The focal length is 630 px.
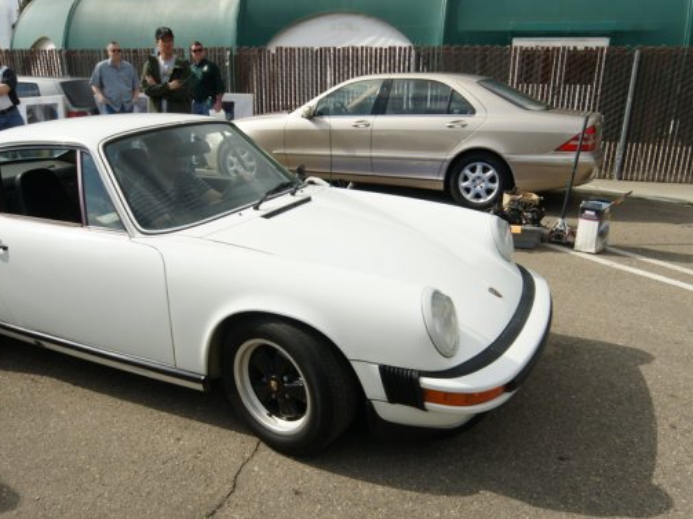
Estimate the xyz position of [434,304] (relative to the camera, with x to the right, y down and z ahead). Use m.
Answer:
(0.35, 0.18, 2.51)

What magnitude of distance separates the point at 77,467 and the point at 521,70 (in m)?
10.7

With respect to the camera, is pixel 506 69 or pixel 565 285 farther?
pixel 506 69

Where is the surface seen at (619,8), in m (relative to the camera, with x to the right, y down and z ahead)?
(5.38, -4.93, 12.70)

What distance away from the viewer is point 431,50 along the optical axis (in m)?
11.9

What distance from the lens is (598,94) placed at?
1095 cm

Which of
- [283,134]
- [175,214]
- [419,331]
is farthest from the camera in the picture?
[283,134]

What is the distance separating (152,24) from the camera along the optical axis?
16.1 m

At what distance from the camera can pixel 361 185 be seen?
9.31 meters

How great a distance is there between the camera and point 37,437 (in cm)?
308

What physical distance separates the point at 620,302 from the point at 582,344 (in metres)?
1.03

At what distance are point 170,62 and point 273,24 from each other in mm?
6881

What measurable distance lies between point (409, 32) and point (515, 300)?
38.6ft

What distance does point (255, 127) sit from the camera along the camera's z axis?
28.1 feet

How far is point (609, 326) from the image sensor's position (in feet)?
14.3

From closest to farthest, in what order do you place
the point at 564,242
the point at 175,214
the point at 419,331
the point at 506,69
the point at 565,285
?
the point at 419,331 < the point at 175,214 < the point at 565,285 < the point at 564,242 < the point at 506,69

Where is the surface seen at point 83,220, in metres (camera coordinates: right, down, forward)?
(-1.34, -0.19, 3.19)

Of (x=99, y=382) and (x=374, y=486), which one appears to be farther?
(x=99, y=382)

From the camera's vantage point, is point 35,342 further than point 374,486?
Yes

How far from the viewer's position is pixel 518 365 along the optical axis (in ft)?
8.60

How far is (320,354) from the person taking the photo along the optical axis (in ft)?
8.46

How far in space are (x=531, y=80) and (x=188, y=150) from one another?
9.46 metres

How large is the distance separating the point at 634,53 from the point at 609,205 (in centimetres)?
559
